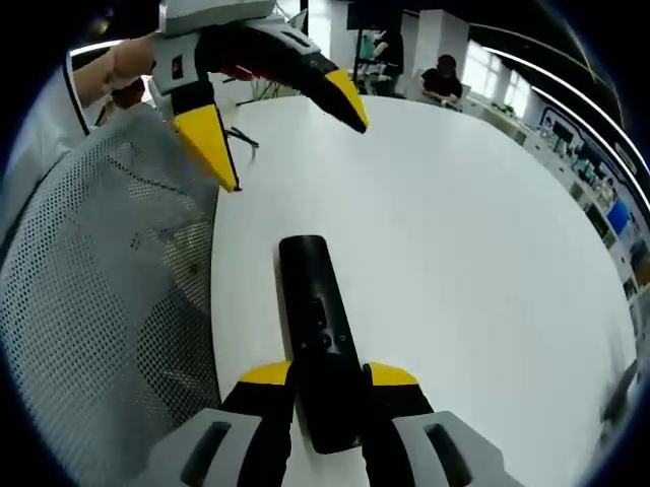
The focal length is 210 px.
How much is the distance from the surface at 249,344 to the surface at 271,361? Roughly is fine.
0.02 metres
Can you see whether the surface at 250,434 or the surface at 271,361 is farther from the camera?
The surface at 271,361
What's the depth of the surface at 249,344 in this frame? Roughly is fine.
0.13 metres
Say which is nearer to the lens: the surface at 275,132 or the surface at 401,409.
The surface at 401,409
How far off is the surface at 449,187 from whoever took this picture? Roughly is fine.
0.25 metres
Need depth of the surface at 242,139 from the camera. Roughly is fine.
0.31 metres
